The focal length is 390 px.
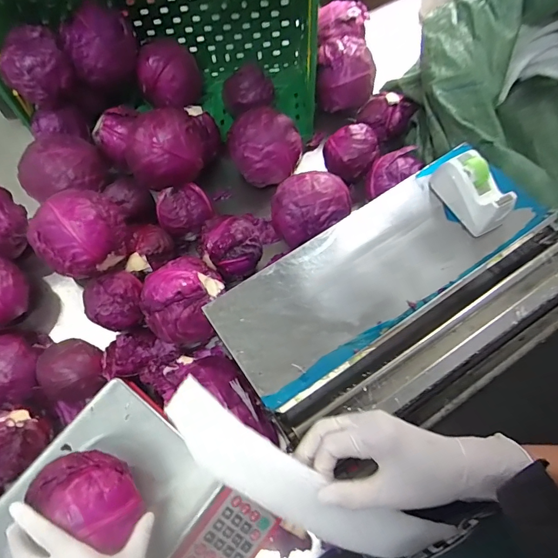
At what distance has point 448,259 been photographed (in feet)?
1.814

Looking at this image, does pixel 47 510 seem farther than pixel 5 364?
No

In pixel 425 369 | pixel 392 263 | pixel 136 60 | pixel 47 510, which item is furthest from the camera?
pixel 136 60

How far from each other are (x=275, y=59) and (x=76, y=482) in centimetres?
91.4

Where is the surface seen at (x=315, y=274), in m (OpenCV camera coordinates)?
(0.051, -0.004, 0.554)

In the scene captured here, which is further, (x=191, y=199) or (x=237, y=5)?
(x=237, y=5)

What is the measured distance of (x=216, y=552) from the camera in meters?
0.483

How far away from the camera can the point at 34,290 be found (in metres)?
0.739

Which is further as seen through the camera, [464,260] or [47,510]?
[464,260]

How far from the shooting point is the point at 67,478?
1.262 ft

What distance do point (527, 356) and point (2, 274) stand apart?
0.837 metres

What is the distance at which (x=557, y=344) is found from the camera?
0.561 metres

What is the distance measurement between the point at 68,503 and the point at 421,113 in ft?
2.687

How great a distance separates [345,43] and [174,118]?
0.387 m

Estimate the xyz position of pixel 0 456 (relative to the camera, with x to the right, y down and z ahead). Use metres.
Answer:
(-0.386, 0.248, 0.513)

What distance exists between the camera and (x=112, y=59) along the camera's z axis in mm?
753

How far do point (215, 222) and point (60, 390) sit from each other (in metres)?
0.362

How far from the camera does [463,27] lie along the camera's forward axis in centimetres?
70.4

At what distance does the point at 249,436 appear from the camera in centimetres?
30.8

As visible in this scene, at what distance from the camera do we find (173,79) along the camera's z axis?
2.684ft

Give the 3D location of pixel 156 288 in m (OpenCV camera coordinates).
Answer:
(-0.186, 0.017, 0.588)

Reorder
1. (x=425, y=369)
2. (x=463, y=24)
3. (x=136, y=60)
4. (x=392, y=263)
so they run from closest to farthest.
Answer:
(x=425, y=369) < (x=392, y=263) < (x=463, y=24) < (x=136, y=60)

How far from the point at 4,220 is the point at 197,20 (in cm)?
56.8
